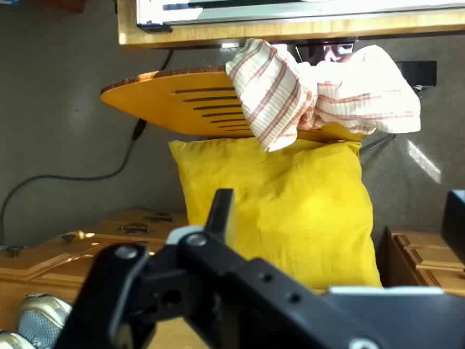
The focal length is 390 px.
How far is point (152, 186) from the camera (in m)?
1.365
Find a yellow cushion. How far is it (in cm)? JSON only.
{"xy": [302, 220], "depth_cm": 76.4}
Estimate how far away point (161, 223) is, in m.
1.150
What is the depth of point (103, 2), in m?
1.358
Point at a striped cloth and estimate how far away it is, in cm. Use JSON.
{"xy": [354, 92], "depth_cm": 51.2}
